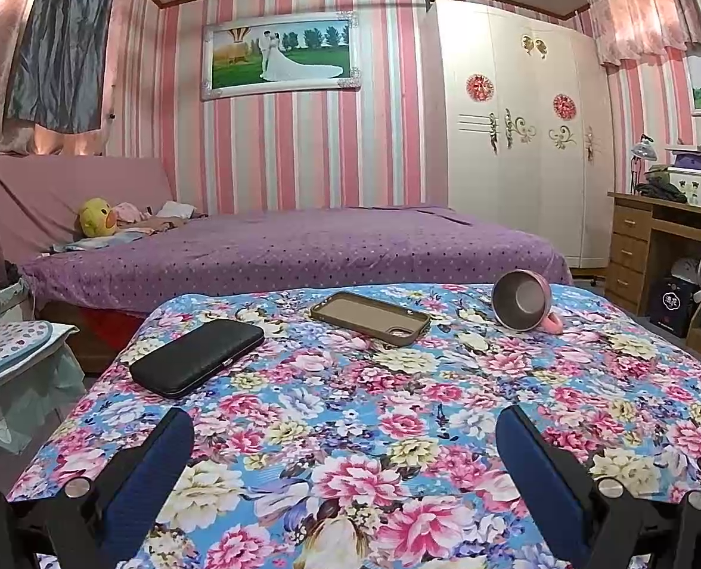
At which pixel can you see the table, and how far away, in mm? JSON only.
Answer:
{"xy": [355, 465], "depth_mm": 229}

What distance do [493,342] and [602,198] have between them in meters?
2.956

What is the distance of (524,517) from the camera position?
169 mm

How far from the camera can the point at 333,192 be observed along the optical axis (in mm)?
3022

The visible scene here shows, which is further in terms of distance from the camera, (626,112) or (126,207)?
(626,112)

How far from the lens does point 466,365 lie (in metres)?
0.366

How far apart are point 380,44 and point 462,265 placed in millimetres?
2537

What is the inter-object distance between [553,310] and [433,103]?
259.6cm

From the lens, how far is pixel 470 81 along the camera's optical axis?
7.421 ft

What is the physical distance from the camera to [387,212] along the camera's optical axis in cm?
232.6

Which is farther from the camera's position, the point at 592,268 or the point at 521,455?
the point at 592,268

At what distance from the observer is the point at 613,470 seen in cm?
19.0

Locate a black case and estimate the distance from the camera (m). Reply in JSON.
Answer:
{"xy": [197, 357], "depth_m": 0.359}

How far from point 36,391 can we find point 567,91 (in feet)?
11.265

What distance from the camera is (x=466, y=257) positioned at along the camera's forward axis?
1129 mm

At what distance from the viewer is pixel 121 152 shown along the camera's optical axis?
2244 millimetres

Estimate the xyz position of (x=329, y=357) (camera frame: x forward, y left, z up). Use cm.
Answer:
(39.0, 2.2, -7.8)

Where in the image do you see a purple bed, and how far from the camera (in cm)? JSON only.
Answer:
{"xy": [284, 251], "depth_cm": 113.3}

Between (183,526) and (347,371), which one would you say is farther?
(347,371)

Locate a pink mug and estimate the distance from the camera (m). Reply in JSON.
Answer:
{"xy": [525, 301], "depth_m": 0.449}

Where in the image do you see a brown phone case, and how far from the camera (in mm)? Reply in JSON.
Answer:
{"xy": [370, 318], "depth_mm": 478}

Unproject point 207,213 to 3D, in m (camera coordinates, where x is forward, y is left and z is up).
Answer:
(2.983, 1.225, 0.626)

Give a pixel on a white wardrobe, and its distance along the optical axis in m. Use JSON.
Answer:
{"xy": [522, 137], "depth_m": 2.372}
